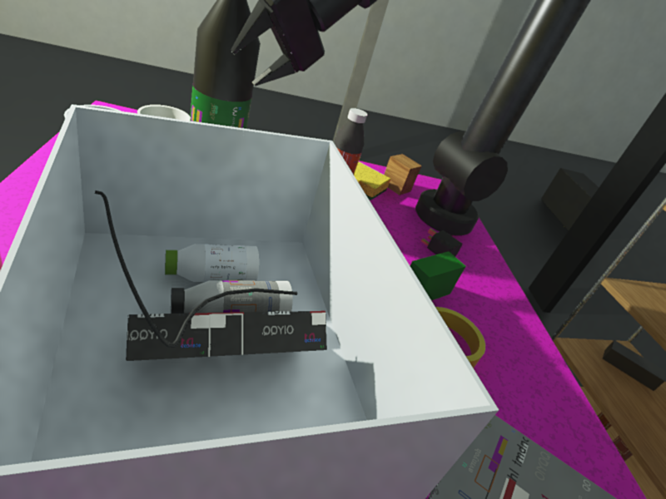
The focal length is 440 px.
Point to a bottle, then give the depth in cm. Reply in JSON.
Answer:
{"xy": [231, 302], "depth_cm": 47.8}

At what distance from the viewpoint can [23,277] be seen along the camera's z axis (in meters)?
0.30

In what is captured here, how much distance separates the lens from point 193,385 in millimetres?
430

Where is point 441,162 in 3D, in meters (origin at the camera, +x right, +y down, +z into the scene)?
(0.198, -0.159, 0.799)

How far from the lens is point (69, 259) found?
465mm

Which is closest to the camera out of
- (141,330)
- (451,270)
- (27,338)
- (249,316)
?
(27,338)

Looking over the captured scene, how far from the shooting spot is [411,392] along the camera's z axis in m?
0.38

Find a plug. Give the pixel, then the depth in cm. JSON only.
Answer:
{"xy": [442, 243], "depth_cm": 73.0}

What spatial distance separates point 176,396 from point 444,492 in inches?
10.35

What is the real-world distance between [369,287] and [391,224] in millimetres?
355

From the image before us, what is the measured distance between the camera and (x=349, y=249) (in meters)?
0.51

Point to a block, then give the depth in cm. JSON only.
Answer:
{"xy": [401, 174], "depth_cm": 88.0}

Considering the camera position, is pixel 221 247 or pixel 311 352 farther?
pixel 221 247

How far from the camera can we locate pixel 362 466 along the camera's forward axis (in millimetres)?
284

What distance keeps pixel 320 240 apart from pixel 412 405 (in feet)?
0.92

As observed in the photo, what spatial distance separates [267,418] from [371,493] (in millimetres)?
139

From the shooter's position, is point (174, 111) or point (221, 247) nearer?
point (221, 247)

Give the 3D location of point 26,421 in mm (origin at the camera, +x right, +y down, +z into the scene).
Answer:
(-227, 127, 323)

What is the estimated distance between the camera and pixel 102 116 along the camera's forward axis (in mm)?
479

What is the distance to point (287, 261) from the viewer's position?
623 mm
